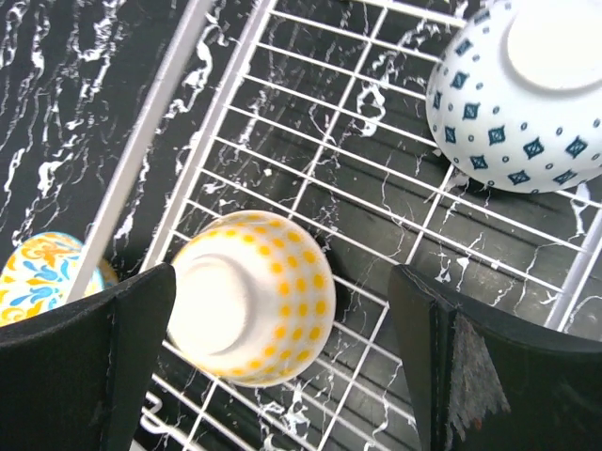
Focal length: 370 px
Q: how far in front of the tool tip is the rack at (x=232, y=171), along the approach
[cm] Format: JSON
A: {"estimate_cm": 16.6}
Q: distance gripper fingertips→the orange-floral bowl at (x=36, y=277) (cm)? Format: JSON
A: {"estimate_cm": 30.9}
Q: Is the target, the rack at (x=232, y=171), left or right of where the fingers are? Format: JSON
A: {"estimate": "left"}
